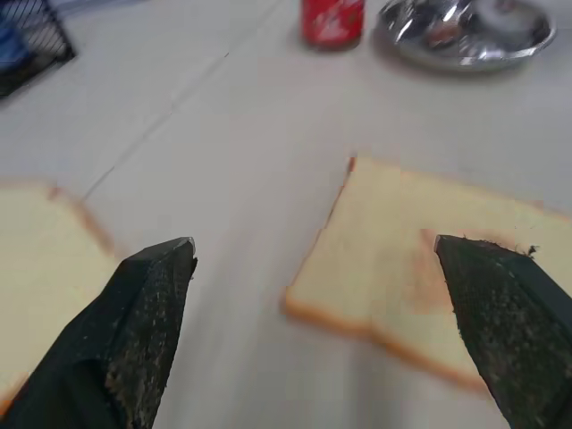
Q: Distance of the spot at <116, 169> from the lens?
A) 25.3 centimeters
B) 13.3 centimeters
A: A
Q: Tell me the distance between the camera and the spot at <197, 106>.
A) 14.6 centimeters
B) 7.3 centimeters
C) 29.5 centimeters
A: C
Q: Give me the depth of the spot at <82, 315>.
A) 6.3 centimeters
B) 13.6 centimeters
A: A
